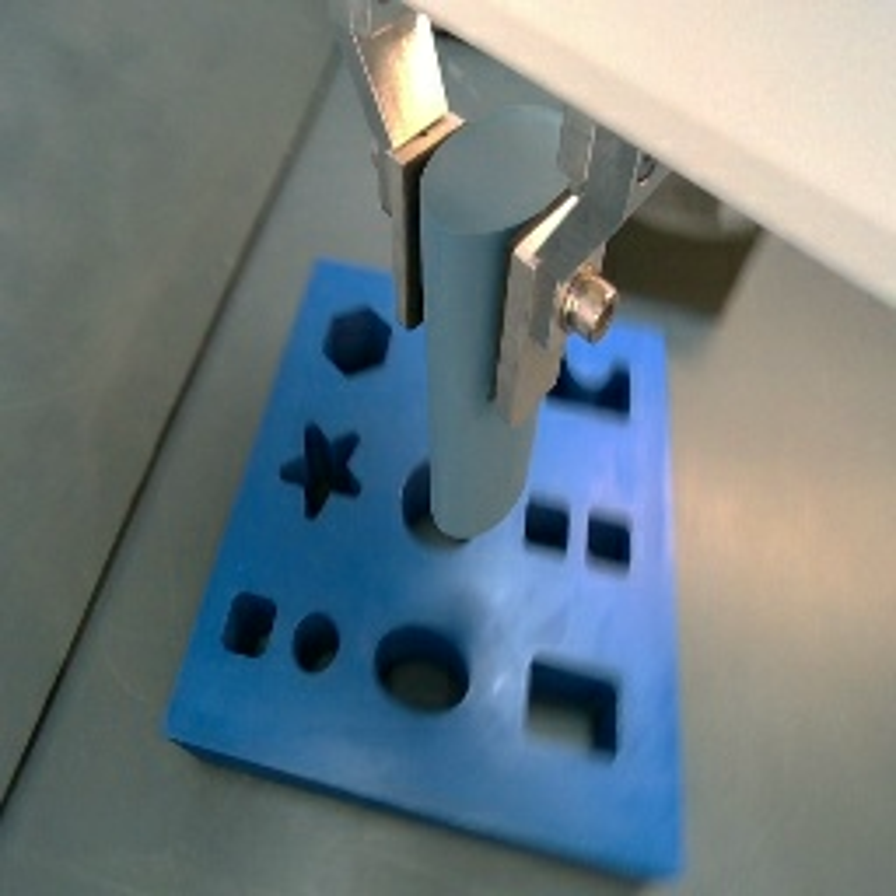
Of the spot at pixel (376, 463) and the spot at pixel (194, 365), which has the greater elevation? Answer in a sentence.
Of the spot at pixel (376, 463) and the spot at pixel (194, 365), the spot at pixel (376, 463) is higher.
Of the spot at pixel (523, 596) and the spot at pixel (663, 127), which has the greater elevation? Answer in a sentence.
The one that's higher is the spot at pixel (663, 127).
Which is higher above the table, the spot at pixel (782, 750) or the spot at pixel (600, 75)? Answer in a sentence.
Of the spot at pixel (782, 750) and the spot at pixel (600, 75), the spot at pixel (600, 75) is higher.
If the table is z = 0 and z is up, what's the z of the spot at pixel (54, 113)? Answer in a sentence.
Measured up from the table, the spot at pixel (54, 113) is at 10.7 cm.
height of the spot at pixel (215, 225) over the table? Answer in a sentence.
Measured up from the table, the spot at pixel (215, 225) is at 2.4 cm.
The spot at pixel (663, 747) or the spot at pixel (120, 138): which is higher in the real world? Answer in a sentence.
Of the spot at pixel (663, 747) and the spot at pixel (120, 138), the spot at pixel (120, 138) is higher.
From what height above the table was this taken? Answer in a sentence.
The camera is 30.7 cm above the table.
